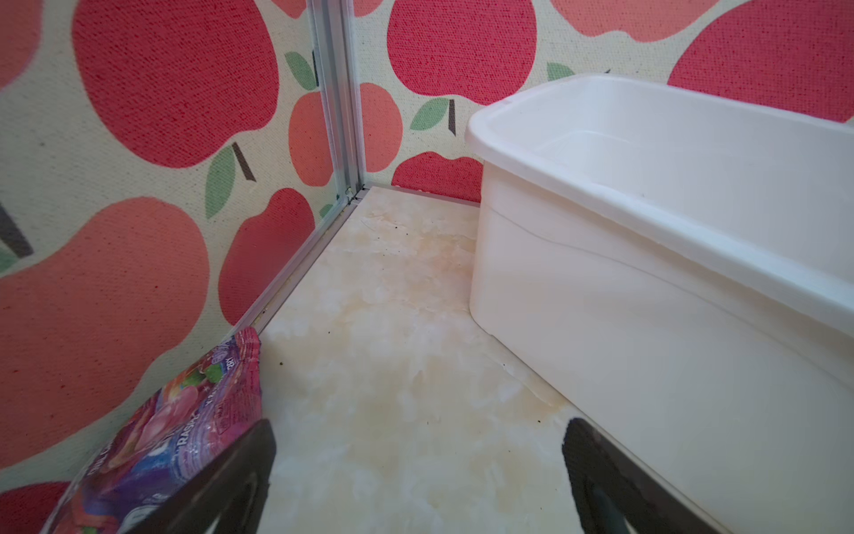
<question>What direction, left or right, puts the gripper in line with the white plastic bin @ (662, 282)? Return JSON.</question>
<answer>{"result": "right"}</answer>
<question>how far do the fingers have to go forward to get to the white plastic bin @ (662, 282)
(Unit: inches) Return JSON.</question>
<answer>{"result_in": 2.7}</answer>
